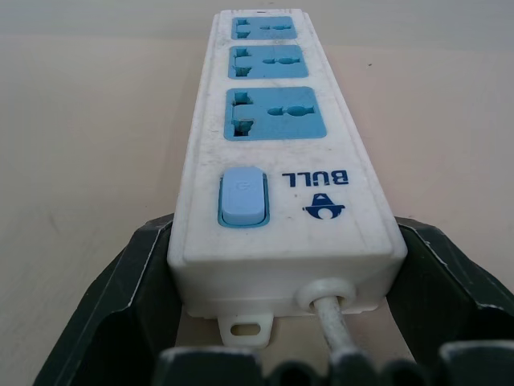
Jaw opening for the pale blue rocker switch near [242, 195]? Answer in a sentence.
=> The real width of the pale blue rocker switch near [242, 195] is roughly 11 millimeters.
